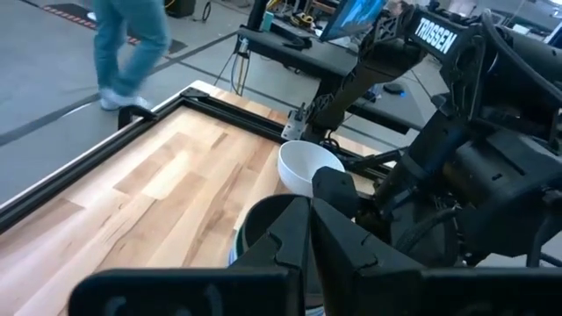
[request] Depth of point (84, 97) from the viewer (cm)?
[reply] Approx. 206 centimeters.
[request] Depth of point (480, 24) from the viewer (cm)?
[reply] Approx. 23 centimeters.
[request] Depth of point (495, 218) from the viewer (cm)?
[reply] Approx. 19 centimeters.
[request] Depth of point (177, 206) from the viewer (cm)?
[reply] Approx. 50 centimeters.
[request] Depth of point (347, 102) from the viewer (cm)?
[reply] Approx. 60 centimeters.
[request] Depth of point (539, 209) from the viewer (cm)?
[reply] Approx. 19 centimeters.
